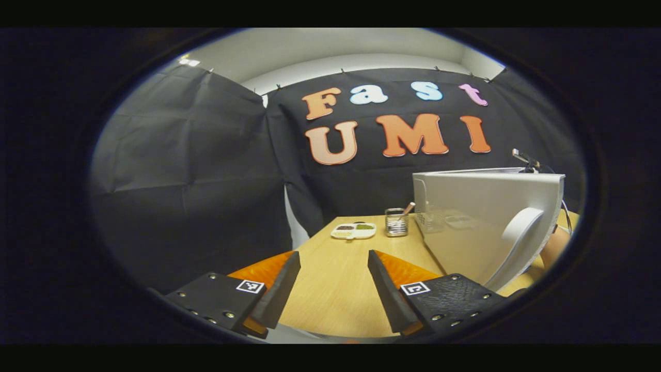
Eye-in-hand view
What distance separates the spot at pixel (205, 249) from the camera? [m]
0.560m
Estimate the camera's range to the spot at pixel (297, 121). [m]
1.116m
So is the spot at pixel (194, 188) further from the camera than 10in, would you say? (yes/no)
Yes
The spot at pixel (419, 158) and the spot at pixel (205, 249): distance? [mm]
1253mm
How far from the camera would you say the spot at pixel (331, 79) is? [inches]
40.7in
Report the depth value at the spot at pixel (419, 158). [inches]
33.1in
